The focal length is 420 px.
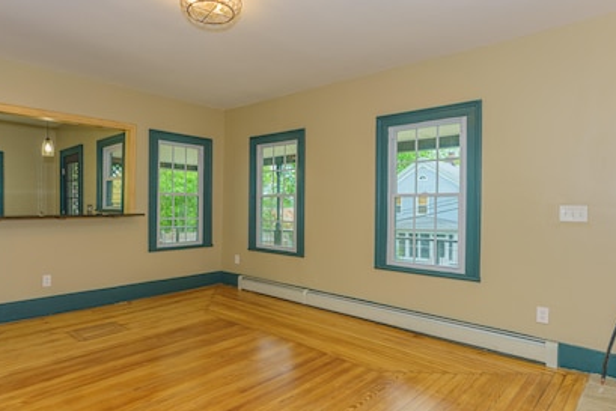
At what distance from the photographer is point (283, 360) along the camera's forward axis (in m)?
3.28

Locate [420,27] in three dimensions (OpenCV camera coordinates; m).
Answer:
(0.88, -1.42, 3.45)

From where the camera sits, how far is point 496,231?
3800 mm

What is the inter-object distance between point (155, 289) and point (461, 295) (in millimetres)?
3673

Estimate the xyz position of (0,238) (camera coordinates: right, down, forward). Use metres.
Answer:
(-3.14, 0.34, 3.96)

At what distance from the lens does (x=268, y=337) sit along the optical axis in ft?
12.5

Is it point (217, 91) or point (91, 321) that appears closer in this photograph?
point (91, 321)

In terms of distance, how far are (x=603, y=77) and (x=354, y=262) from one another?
2703 millimetres

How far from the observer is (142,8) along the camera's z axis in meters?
2.95

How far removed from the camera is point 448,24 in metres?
3.40

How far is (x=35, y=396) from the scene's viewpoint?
2.46m

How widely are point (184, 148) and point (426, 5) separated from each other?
12.4ft

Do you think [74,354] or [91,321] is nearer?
[74,354]

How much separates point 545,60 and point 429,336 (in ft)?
8.39

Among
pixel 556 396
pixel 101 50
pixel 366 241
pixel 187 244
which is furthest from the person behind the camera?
pixel 187 244

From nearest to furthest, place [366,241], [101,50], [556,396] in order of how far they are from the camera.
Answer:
[556,396], [101,50], [366,241]

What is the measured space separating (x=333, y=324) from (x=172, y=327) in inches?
64.4

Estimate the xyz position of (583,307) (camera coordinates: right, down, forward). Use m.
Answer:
(2.08, 0.79, 3.36)

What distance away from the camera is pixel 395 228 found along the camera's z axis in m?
4.49

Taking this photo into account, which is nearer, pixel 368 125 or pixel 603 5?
pixel 603 5

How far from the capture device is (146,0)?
9.33ft

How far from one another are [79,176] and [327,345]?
396 centimetres

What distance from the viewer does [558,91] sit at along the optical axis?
350 cm
